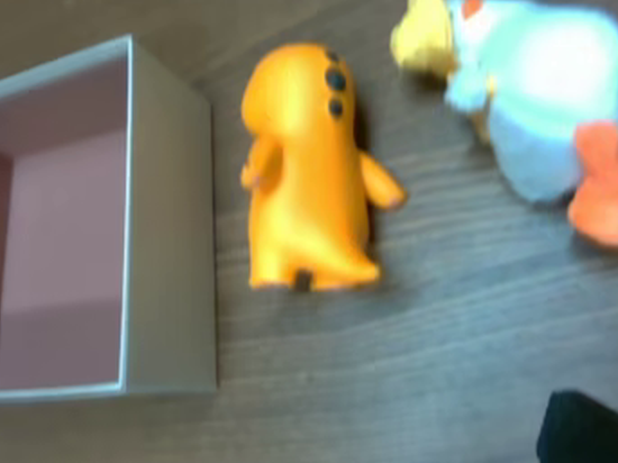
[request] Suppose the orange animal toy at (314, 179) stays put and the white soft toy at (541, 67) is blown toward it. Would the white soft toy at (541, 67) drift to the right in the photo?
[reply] No
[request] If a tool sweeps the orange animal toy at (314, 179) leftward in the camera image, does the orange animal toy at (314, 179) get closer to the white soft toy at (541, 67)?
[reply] No
